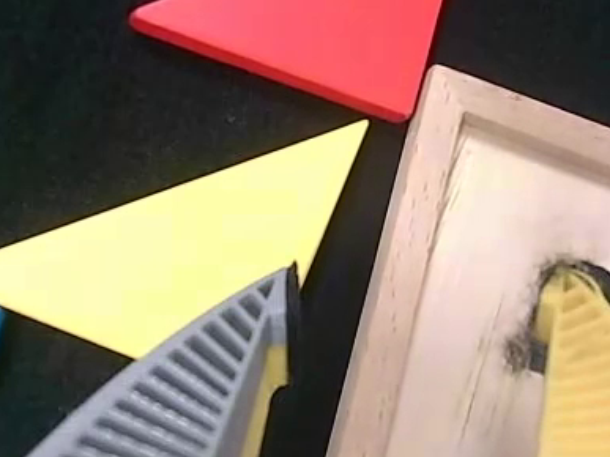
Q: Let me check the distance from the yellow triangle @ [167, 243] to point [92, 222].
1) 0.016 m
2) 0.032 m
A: 1)
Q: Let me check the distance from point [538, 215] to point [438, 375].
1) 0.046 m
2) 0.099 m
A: 1)
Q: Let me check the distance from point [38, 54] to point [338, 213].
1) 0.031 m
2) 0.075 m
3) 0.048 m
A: 2)
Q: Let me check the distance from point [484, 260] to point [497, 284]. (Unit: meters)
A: 0.006 m
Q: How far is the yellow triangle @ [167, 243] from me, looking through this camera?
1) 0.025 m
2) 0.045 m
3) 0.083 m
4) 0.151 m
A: 4)
